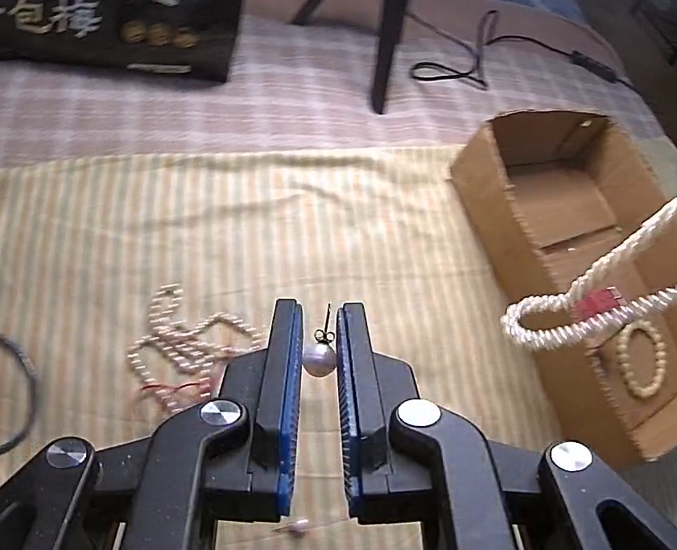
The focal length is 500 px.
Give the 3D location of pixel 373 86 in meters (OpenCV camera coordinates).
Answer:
(0.030, -0.158, 0.399)

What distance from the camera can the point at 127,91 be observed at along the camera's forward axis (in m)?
0.33

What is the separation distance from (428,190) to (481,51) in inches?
9.14

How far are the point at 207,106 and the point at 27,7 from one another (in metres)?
0.17

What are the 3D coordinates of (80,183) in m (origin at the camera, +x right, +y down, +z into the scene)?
(-0.168, -0.055, 0.289)

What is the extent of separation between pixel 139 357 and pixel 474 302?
0.22 m

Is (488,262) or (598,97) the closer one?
(488,262)

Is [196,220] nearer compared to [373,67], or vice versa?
[196,220]

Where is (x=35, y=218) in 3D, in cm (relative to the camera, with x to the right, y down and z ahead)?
(-18.9, -2.9, 26.9)

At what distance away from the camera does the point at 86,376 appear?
243mm

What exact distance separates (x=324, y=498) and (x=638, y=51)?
1.86 metres

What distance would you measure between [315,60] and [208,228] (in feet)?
0.66

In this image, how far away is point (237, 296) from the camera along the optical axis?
0.29 meters

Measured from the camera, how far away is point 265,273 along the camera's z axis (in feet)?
0.99

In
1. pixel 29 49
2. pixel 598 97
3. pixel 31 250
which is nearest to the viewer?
pixel 31 250

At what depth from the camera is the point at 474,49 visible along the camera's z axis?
1.594ft

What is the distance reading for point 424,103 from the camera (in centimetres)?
42.0

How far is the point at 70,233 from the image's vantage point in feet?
0.89

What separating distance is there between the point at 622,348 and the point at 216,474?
0.36 m

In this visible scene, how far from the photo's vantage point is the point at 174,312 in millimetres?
276

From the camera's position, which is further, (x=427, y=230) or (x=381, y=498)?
(x=427, y=230)

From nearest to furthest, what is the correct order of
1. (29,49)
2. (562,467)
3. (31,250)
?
(562,467)
(31,250)
(29,49)

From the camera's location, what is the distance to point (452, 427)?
0.08m
